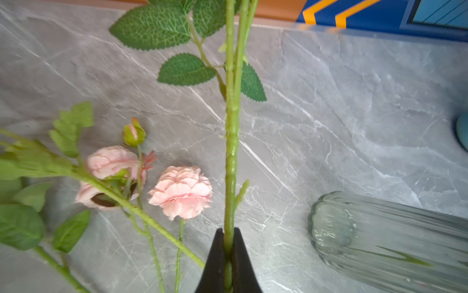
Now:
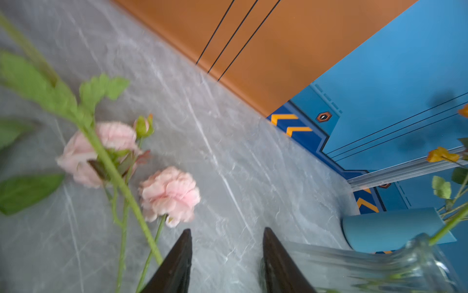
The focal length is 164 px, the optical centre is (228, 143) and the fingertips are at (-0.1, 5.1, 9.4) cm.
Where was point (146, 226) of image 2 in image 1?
[165, 229]
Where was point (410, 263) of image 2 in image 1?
out of view
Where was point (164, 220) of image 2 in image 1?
[181, 218]
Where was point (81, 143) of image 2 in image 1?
[84, 183]
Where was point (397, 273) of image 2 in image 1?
out of view
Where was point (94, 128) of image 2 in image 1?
[83, 167]
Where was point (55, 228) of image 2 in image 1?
[108, 244]
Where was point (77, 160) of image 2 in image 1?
[88, 197]
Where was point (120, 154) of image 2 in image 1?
[119, 176]
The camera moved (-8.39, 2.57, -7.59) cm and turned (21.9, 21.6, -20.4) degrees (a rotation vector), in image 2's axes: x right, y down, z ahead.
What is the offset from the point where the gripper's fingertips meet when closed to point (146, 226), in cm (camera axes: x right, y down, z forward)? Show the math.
Match in image 1: (165, 229)
Lens distortion: small
Without the rotation = (165, 229) rotated by (-21.9, -21.6, 20.4) degrees = (-47, 326)
Parallax in x = -47 - 146 = -193 px
Pixels from centre = -47 - 228 = -275 px
Depth = (focal length · move right - pixels from centre · move ahead) / parallax = (164 · (-8.39) - (-275) · (-7.59)) / (-193) = (-1375.96 - 2087.25) / (-193) = -3463.21 / (-193) = 17.9 cm
Right of the camera ≈ -8.9 cm
Down from the camera ≈ 8.5 cm
Offset = (right, down, depth) - fingertips = (-8.9, 8.5, 17.9) - (-0.1, 5.1, 9.4) = (-8.8, 3.4, 8.5) cm
Between the fingers? no
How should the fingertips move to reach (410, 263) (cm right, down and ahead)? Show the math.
Match in image 1: out of view, so can't triangulate
Depth ≈ 16.5 cm
Right of the camera ≈ 18.4 cm
Down from the camera ≈ 11.2 cm
Offset = (right, down, depth) - fingertips = (18.4, 11.2, 16.5) - (-0.1, 5.1, 9.4) = (18.5, 6.1, 7.1) cm
Between the fingers? no
